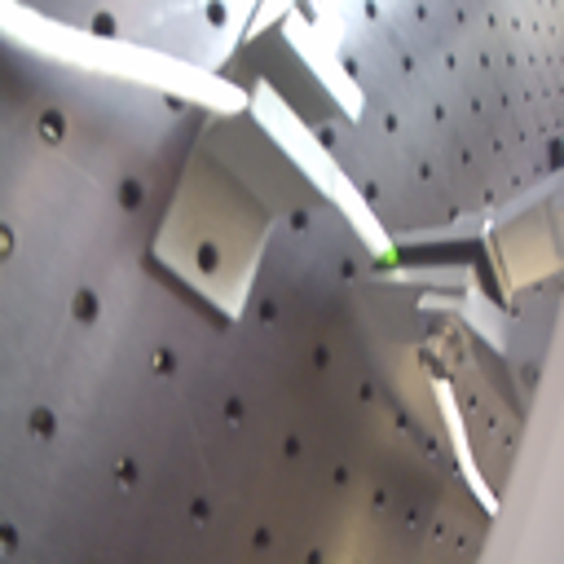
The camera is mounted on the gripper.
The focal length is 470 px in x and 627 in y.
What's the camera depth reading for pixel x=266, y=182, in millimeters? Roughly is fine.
123
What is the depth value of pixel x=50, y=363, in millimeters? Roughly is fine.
102
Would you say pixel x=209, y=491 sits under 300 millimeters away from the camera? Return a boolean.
True
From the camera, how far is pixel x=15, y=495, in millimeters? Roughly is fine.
96
